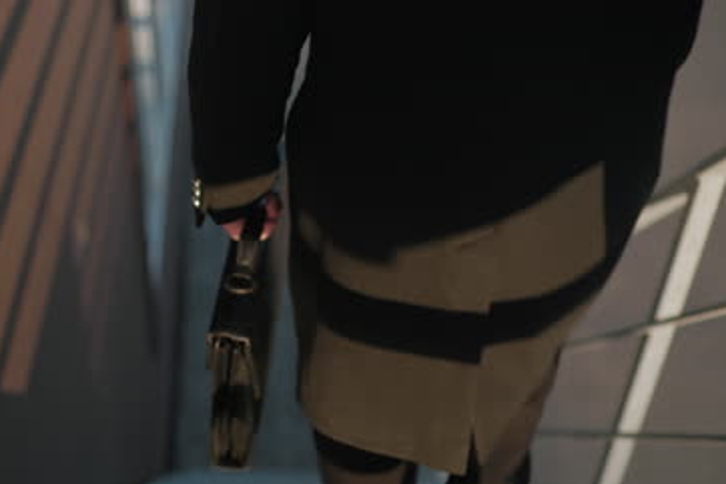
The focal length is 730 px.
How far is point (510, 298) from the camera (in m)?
0.778
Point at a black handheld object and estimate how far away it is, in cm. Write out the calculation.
Pixel: (241, 344)
Opposite edges: (229, 466), (261, 201)
Apparent span = √((261 - 229)² + (466 - 201)²) = 267 px
Real span ≈ 33.0 cm
Depth = focal length × real span / apparent span = 730 × 33.0 / 267 = 90.2 cm
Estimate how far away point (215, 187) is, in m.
0.817
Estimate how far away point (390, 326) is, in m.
0.798
